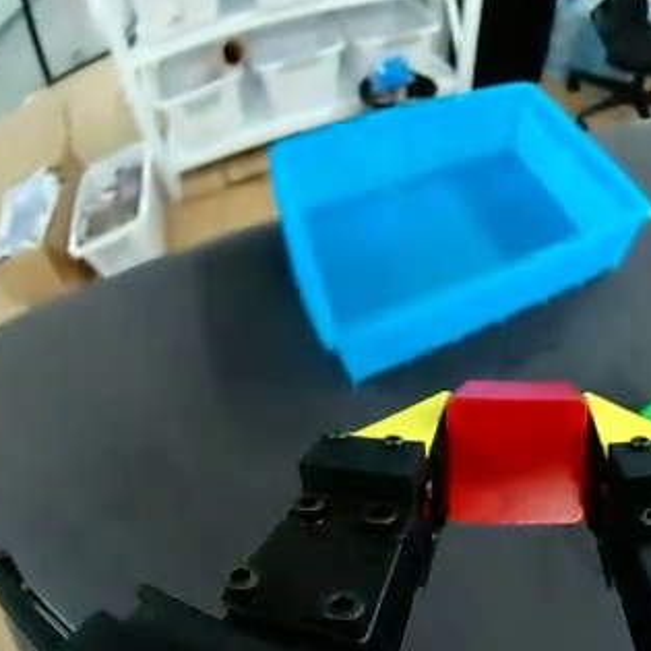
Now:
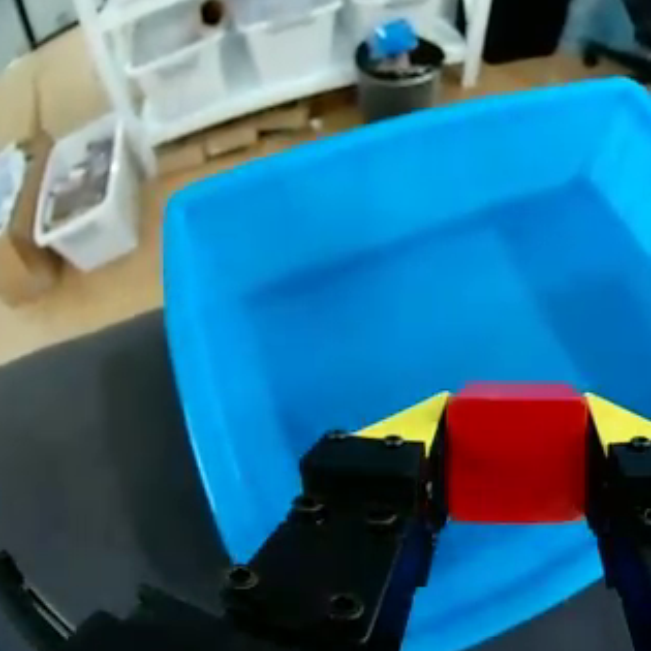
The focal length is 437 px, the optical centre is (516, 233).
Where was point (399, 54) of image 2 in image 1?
[398, 88]
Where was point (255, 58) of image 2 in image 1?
[270, 94]
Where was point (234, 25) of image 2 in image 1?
[251, 65]
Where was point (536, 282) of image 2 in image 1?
[476, 206]
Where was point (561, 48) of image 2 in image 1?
[545, 76]
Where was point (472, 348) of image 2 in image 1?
[436, 238]
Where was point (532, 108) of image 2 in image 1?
[467, 104]
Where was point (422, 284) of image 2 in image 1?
[408, 206]
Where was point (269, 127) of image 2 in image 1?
hidden
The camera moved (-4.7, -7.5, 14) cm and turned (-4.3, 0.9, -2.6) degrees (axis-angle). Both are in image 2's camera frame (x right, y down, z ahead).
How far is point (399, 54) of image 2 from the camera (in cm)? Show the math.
Same point in image 1: (398, 88)
Lens distortion: too large to triangulate
Depth by eye ≈ 109.2 cm
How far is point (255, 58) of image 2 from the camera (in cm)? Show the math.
Same point in image 1: (270, 94)
Lens distortion: too large to triangulate
Depth by eye ≈ 96.5 cm
